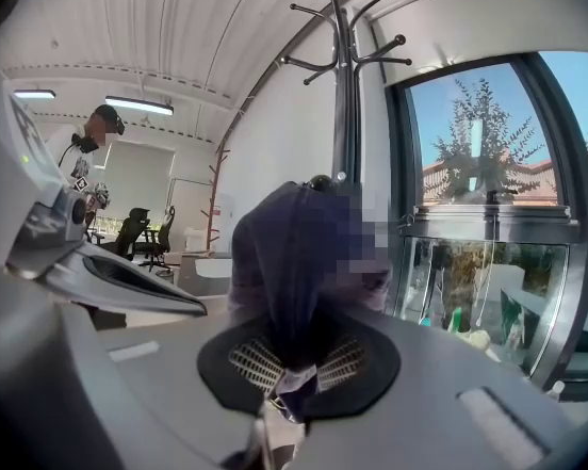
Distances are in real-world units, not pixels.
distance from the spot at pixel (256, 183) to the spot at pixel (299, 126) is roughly 53.0 cm
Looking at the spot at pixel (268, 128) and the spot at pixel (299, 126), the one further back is the spot at pixel (268, 128).
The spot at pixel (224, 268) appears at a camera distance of 83.3 cm.
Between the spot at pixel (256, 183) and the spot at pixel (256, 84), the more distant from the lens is the spot at pixel (256, 84).
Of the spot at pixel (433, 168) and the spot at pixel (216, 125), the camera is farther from the spot at pixel (216, 125).
